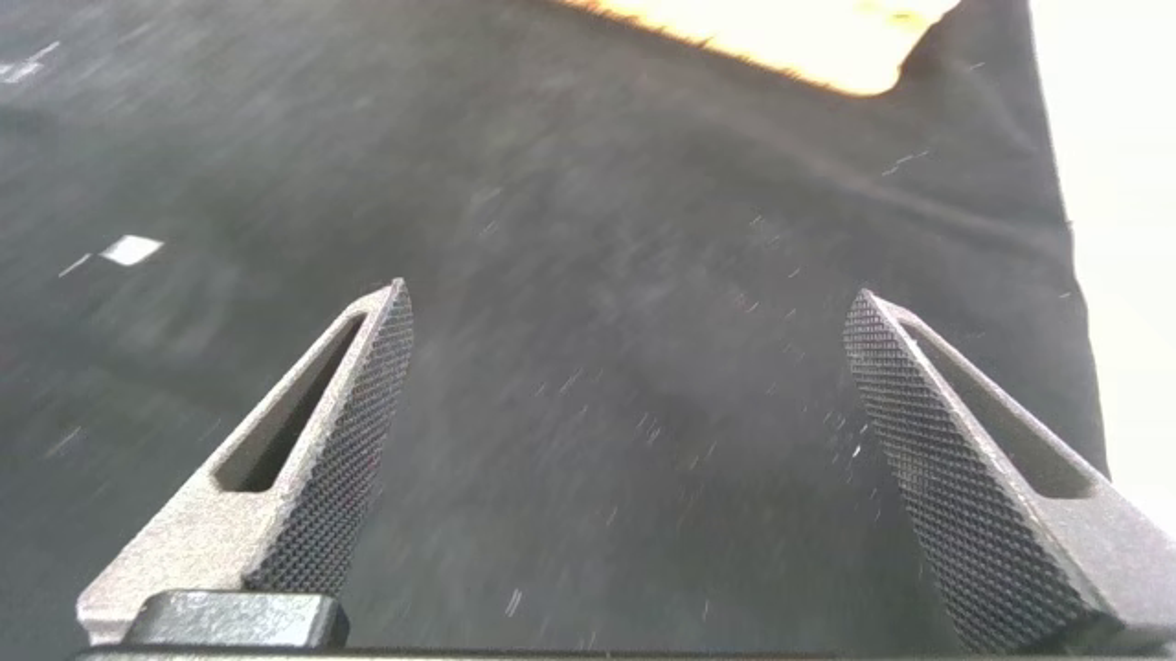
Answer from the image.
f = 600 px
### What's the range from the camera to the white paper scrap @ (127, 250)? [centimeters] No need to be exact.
~28 cm

